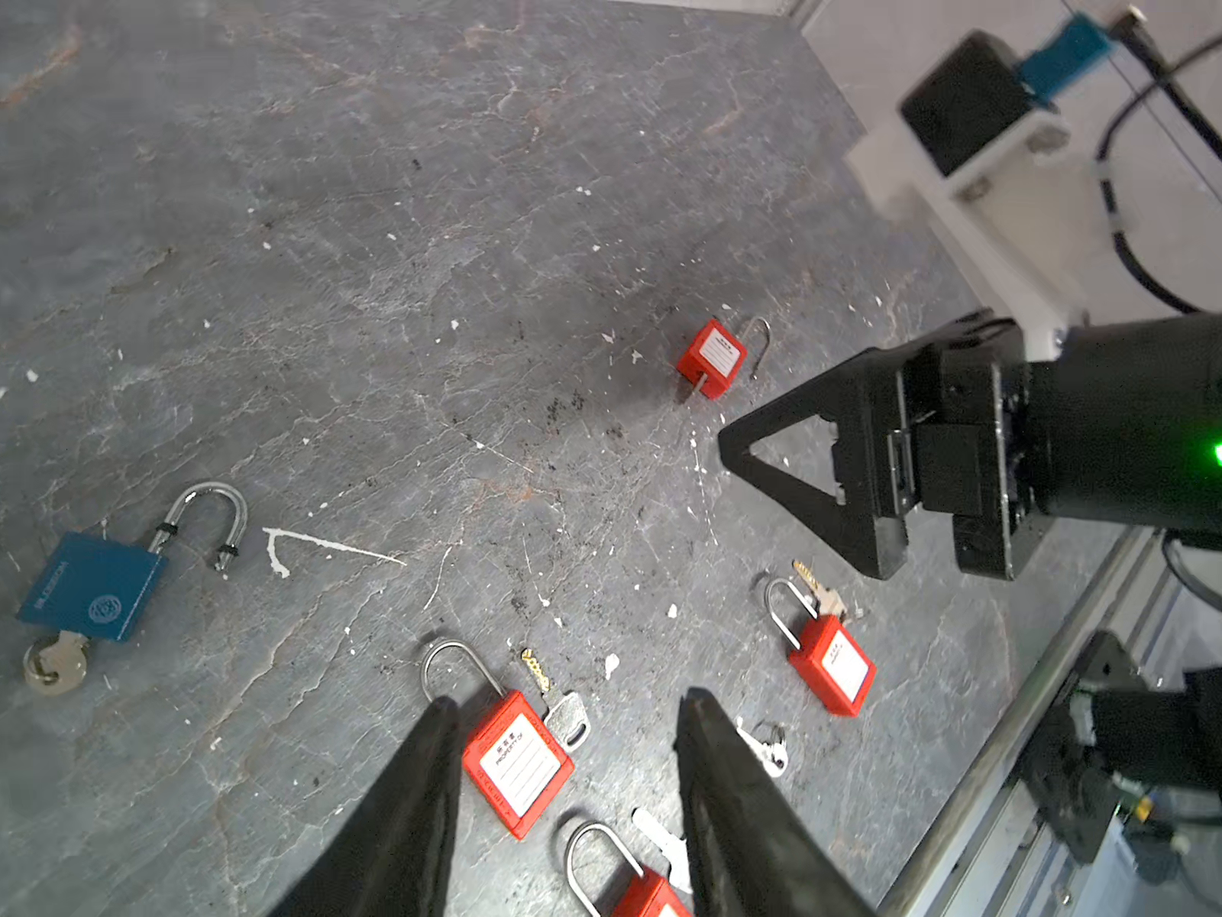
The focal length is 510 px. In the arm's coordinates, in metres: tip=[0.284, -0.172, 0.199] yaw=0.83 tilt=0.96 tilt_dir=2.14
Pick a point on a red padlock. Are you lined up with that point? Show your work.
Red padlock: pixel (517, 766)
Spot straight below the gripper: (430, 711)
Gap right in the image: about 0.040 m
Gap up in the image: about -0.022 m
Image right, in the arm's axes = (cos(yaw), sin(yaw)) = (cos(0.83), sin(0.83)) = (0.675, 0.738)
Image up, in the arm's axes = (-sin(yaw), cos(yaw)) = (-0.738, 0.675)
Move = gap right * image right + gap up * image up = 0.040 * (0.675, 0.738) + (-0.022) * (-0.738, 0.675) = (0.043, 0.015) m
New position = tip + move = (0.284, -0.172) + (0.043, 0.015) = (0.327, -0.157) m
Distance to move = sqrt(0.043^2 + 0.015^2) = 0.046 m
Lined up (within 0.02 m)? 0.046 >= 0.02, so no
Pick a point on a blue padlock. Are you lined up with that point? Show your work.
Blue padlock: pixel (99, 578)
Spot straight below the gripper: (430, 711)
Gap right in the image: about -0.142 m
Gap up in the image: about 0.048 m
Image right, in the arm's axes = (cos(yaw), sin(yaw)) = (cos(0.83), sin(0.83)) = (0.675, 0.738)
Image up, in the arm's axes = (-sin(yaw), cos(yaw)) = (-0.738, 0.675)
Move = gap right * image right + gap up * image up = -0.142 * (0.675, 0.738) + 0.048 * (-0.738, 0.675) = (-0.131, -0.072) m
New position = tip + move = (0.284, -0.172) + (-0.131, -0.072) = (0.153, -0.244) m
Distance to move = sqrt((-0.131)^2 + (-0.072)^2) = 0.149 m
Lined up (within 0.02 m)? 0.149 >= 0.02, so no
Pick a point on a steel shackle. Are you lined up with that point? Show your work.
Steel shackle: pixel (445, 644)
Spot straight below the gripper: (430, 711)
Gap right in the image: about 0.003 m
Gap up in the image: about 0.028 m
Image right, in the arm's axes = (cos(yaw), sin(yaw)) = (cos(0.83), sin(0.83)) = (0.675, 0.738)
Image up, in the arm's axes = (-sin(yaw), cos(yaw)) = (-0.738, 0.675)
Move = gap right * image right + gap up * image up = 0.003 * (0.675, 0.738) + 0.028 * (-0.738, 0.675) = (-0.019, 0.021) m
New position = tip + move = (0.284, -0.172) + (-0.019, 0.021) = (0.265, -0.151) m
Distance to move = sqrt((-0.019)^2 + 0.021^2) = 0.028 m
Lined up (within 0.02 m)? 0.028 >= 0.02, so no
